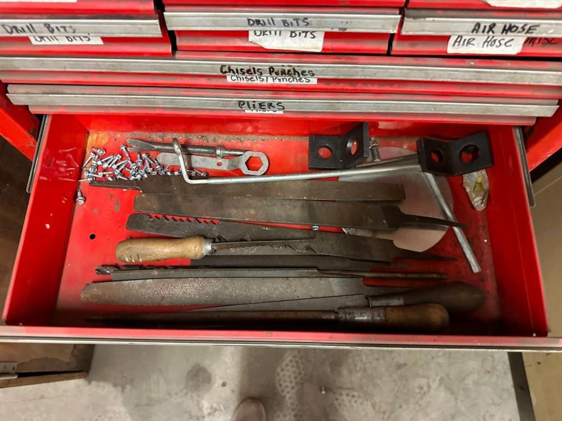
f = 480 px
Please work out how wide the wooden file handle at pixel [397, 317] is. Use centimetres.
2.6 cm

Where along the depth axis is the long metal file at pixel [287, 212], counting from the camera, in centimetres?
57.6 cm

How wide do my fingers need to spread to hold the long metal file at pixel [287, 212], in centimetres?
2.4 cm

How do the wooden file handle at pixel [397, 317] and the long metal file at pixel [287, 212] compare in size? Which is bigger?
the long metal file

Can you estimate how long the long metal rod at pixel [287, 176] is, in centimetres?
28.4 cm

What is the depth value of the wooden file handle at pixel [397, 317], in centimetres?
52.7 cm

